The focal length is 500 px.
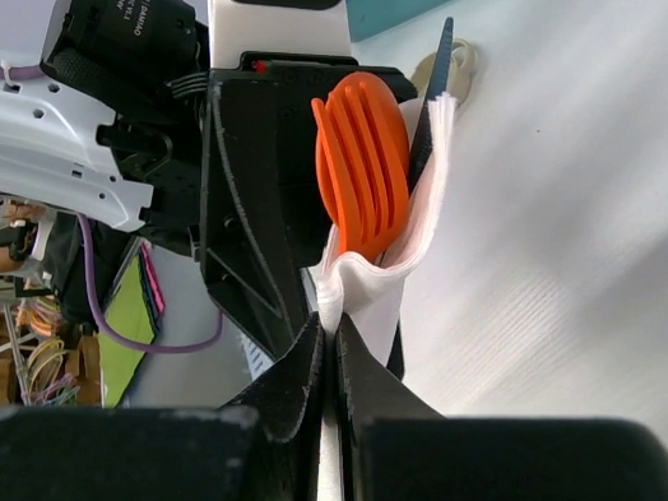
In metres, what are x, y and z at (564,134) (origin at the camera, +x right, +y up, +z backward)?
(0.147, 0.074, -0.317)

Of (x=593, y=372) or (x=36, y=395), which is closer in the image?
(x=593, y=372)

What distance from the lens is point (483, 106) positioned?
0.373 meters

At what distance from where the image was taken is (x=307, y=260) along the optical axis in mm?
243

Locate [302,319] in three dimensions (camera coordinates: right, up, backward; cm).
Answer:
(-1.1, -2.5, -18.2)

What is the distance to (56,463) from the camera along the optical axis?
3.2 centimetres

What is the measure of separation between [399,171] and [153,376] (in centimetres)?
71.5

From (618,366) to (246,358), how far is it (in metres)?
0.389

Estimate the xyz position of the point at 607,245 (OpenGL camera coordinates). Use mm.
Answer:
(155, 3, -280)

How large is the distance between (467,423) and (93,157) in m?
0.323

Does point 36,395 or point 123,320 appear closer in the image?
point 123,320

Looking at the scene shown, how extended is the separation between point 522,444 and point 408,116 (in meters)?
0.126

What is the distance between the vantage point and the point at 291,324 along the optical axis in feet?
0.595

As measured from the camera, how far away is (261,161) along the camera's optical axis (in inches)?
7.14

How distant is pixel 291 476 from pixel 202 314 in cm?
64.7

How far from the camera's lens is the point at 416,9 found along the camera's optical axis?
1.450 ft

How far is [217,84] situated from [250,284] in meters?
0.077

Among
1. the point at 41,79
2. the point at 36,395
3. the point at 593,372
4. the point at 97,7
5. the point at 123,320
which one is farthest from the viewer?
the point at 36,395

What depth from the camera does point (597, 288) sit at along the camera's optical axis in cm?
27.9

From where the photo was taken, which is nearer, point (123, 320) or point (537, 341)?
point (537, 341)

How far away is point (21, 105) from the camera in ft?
0.966

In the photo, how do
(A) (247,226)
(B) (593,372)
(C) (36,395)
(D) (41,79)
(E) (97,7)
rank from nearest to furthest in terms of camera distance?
(A) (247,226)
(E) (97,7)
(B) (593,372)
(D) (41,79)
(C) (36,395)

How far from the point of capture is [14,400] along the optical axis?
12.118 feet
